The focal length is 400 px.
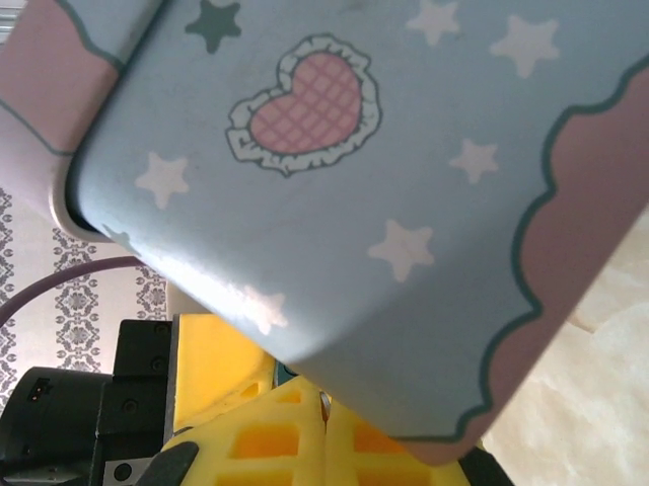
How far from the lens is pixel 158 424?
0.504 ft

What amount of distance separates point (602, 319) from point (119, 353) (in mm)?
193

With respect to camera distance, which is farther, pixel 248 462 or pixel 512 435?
pixel 512 435

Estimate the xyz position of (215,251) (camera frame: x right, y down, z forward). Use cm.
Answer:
(-1.5, 0.1, 5.6)

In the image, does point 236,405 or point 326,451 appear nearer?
point 326,451

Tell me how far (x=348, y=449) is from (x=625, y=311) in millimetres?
136

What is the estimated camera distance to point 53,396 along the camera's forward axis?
0.665 ft

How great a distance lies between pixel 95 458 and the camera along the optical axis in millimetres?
149

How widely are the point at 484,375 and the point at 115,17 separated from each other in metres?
0.072

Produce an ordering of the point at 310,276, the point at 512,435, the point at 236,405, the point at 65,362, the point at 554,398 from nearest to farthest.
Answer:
1. the point at 310,276
2. the point at 236,405
3. the point at 554,398
4. the point at 512,435
5. the point at 65,362

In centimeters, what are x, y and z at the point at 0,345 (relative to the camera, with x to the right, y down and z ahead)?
(-55.3, 16.8, 67.3)

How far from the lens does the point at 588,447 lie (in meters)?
0.166

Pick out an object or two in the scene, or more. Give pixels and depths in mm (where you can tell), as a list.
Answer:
- key [323,405]: 76 mm
- padlock [281,376]

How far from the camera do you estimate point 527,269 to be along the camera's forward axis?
4.6 cm

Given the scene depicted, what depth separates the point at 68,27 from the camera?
60 millimetres

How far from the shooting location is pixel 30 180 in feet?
0.204

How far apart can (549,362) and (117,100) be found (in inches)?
8.02

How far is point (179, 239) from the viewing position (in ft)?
0.189
